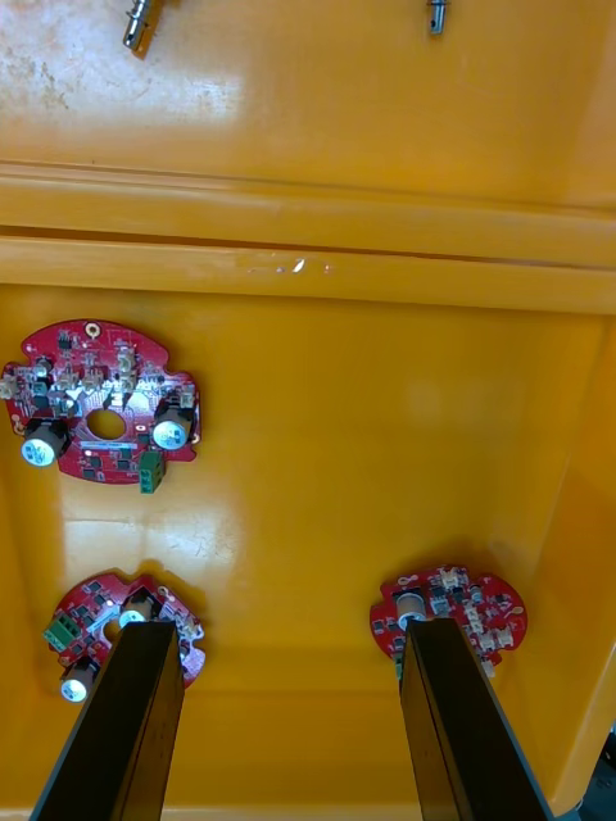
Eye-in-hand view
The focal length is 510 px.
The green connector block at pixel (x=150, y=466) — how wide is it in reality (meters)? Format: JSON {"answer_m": 0.012}
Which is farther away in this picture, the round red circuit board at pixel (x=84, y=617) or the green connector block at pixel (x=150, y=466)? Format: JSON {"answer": "round red circuit board"}
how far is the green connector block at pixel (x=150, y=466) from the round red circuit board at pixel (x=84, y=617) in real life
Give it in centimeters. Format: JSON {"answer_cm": 11.8}
